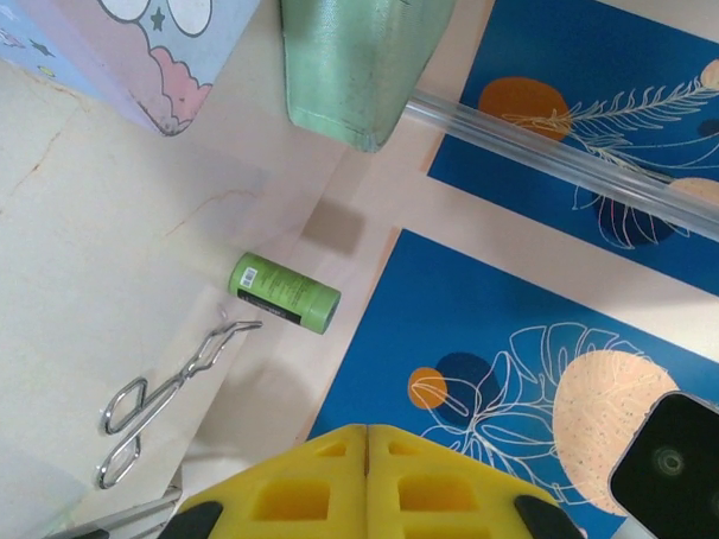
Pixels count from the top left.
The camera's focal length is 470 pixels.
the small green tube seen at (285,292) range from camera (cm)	46.7
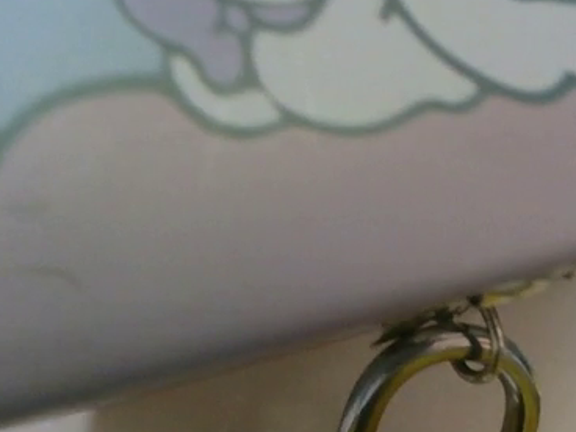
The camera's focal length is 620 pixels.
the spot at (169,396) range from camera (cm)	9.6
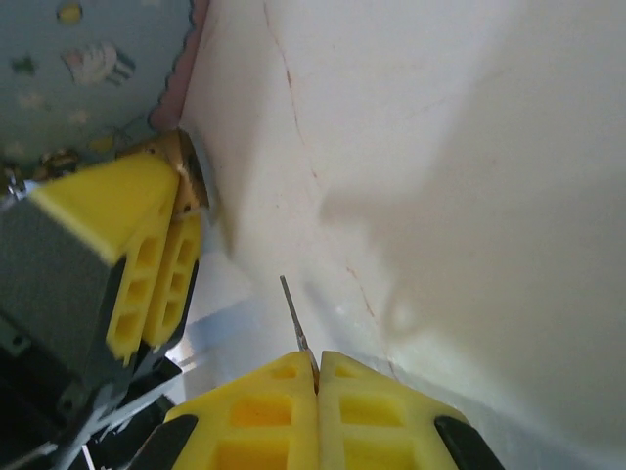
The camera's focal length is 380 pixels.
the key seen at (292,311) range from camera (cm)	11.9
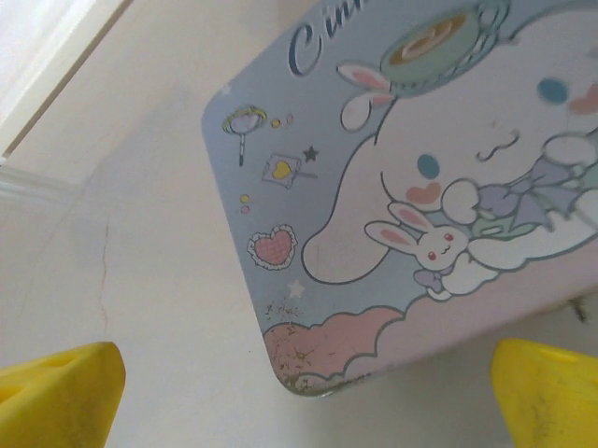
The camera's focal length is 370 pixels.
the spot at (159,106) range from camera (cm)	32.0
